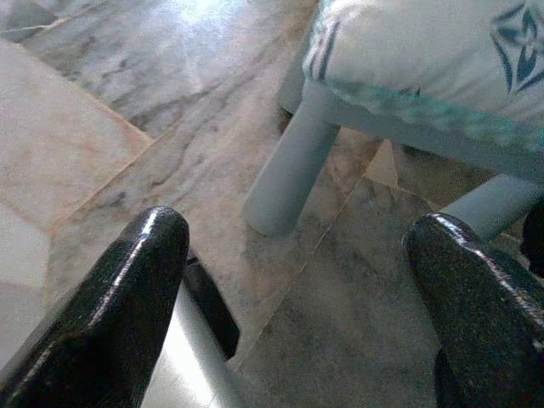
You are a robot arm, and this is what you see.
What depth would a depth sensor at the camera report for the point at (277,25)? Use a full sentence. Along the camera's viewing axis, the point at (277,25) is 76.2 cm out.
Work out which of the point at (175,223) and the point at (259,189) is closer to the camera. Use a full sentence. Depth-wise, of the point at (175,223) and the point at (259,189), the nearer is the point at (175,223).
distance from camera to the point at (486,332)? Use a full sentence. The z-distance from the camera to the point at (486,332) is 6.7 cm.
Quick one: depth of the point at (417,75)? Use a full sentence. Measured from the camera, the point at (417,75) is 21.6 cm away.
